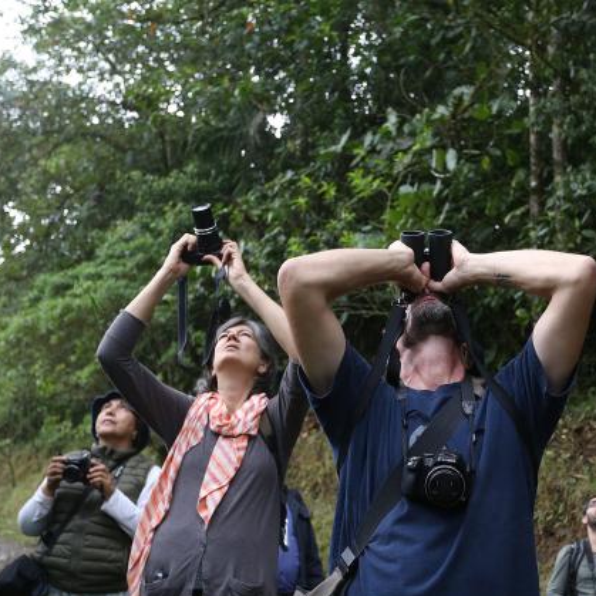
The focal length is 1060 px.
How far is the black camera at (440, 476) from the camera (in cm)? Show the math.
Endpoints: (402, 480), (470, 480)
Actual span ≈ 17.5 cm
Span in the image = 470 - 402 = 68 px
Depth = focal length × actual span / span in the image = 1060 × 17.5 / 68 = 272.8 cm
